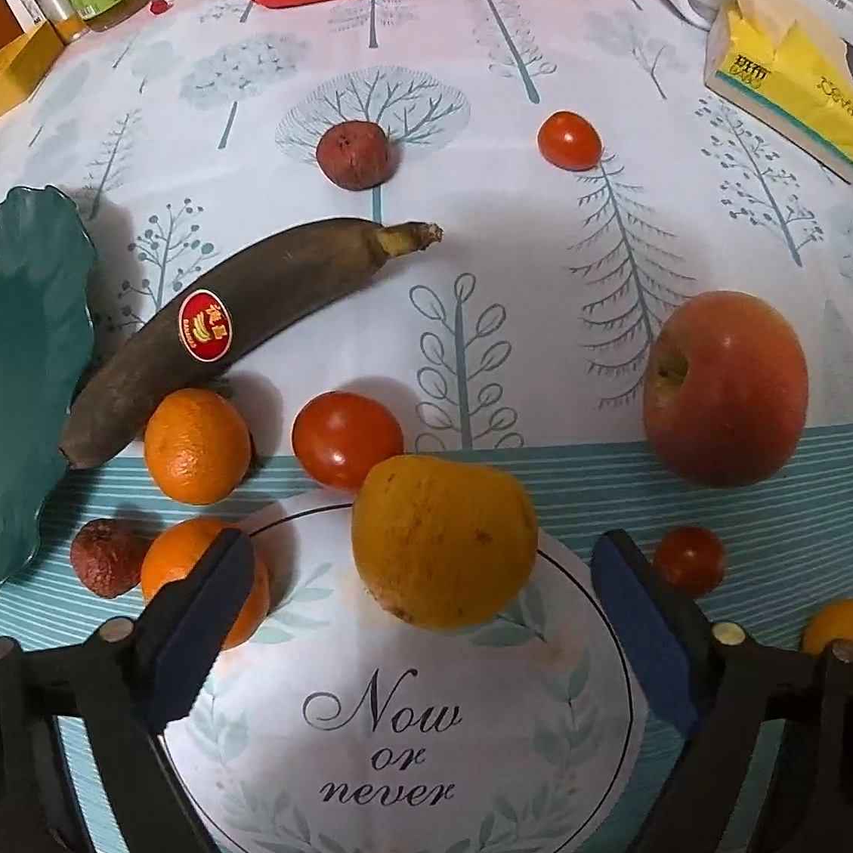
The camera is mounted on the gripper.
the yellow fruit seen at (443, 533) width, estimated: 5.1 centimeters
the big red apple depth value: 11.1 centimeters
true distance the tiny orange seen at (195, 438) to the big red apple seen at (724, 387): 15.9 centimeters
